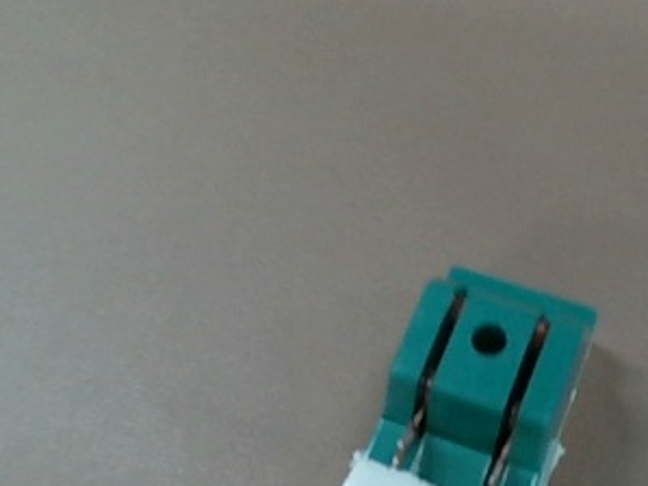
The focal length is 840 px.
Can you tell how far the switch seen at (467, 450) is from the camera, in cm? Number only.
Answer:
20.1
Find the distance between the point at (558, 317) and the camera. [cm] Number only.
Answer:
20.2
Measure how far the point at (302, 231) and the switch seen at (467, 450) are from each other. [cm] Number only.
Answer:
10.7
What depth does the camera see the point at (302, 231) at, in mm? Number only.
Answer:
283
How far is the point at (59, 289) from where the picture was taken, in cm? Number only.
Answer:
28.7
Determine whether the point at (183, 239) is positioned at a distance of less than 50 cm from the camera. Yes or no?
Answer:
yes
